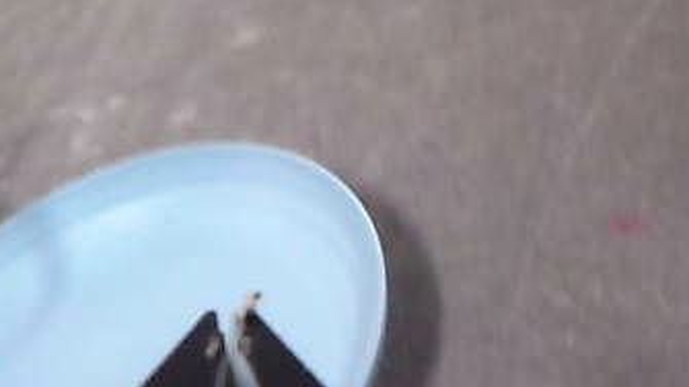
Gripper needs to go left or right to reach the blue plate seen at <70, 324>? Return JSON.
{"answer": "left"}
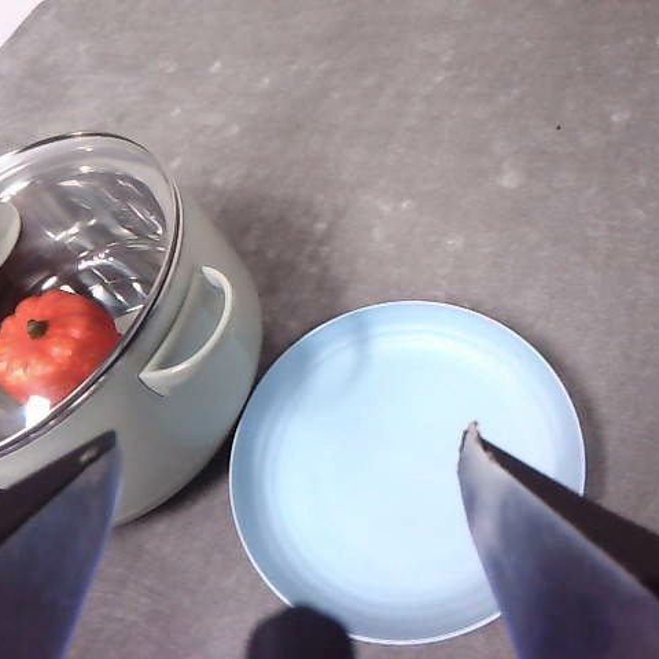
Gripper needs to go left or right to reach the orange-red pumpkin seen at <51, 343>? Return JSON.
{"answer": "left"}
